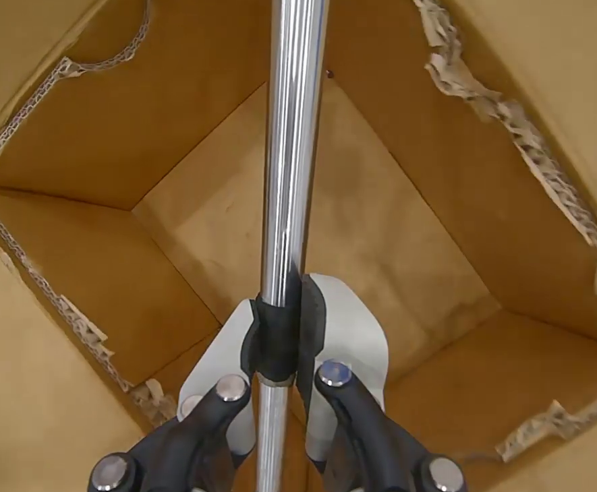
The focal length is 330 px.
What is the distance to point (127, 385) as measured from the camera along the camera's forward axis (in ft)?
0.542

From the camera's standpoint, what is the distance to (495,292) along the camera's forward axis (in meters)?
0.284

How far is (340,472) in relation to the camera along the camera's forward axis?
74mm

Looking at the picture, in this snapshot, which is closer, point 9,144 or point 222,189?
point 9,144

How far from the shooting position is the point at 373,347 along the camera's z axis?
0.093 metres

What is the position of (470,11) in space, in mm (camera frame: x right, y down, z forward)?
(73, -99, 145)

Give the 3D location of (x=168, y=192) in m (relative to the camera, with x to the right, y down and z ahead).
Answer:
(-0.126, -0.047, 0.318)

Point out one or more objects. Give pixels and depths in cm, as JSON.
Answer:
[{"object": "shiny rod", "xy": [293, 131], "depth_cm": 10.4}, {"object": "box", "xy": [71, 248], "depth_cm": 20.8}]

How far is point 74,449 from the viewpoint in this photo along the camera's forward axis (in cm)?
15.5

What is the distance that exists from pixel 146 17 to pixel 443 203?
0.234 metres

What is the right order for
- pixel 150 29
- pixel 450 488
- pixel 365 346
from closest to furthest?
pixel 450 488
pixel 365 346
pixel 150 29

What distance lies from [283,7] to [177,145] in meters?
0.221

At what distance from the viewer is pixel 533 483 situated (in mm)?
144

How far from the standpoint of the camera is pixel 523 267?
0.716 ft

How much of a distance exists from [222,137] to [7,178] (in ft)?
0.560

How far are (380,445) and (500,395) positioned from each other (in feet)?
0.592

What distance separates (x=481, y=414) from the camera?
0.640 feet
